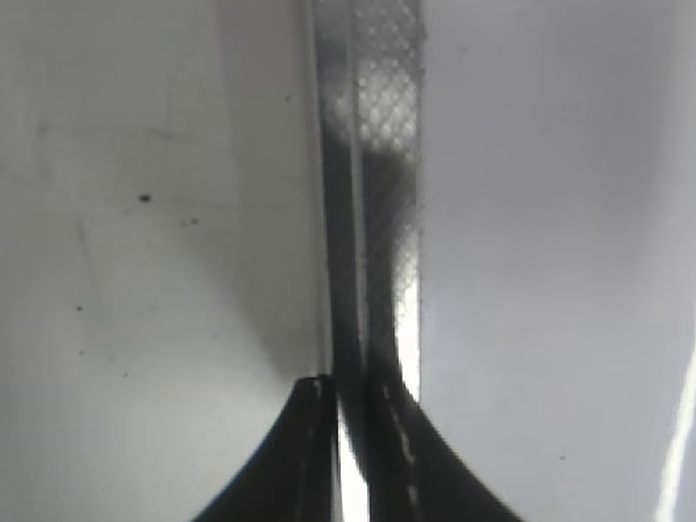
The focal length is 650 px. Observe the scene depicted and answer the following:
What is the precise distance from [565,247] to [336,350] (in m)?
0.04

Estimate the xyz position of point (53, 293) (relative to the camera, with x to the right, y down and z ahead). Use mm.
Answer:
(-51, 6, 112)

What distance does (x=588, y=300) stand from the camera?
0.12 m

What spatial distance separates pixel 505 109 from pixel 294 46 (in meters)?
0.04

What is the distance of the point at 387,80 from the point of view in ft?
0.33

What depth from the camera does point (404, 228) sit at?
0.357ft

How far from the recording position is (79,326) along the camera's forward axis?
115 millimetres

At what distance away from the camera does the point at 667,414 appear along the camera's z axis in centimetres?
13.6

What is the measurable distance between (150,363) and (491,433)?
0.07 metres

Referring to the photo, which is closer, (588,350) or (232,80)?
(232,80)

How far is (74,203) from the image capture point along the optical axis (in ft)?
0.35

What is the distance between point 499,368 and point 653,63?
60 millimetres

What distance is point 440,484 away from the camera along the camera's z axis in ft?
0.27

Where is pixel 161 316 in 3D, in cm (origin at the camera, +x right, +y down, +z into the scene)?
(-3.4, 1.0, 11.7)

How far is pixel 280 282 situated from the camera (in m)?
0.12

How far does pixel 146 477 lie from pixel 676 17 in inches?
4.99

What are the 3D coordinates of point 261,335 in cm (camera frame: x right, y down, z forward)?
(-1.6, 1.4, 12.0)

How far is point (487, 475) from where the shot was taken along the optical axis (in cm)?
13.9

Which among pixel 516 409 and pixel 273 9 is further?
pixel 516 409

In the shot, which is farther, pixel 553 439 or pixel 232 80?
pixel 553 439

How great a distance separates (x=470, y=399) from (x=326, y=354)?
0.099 ft
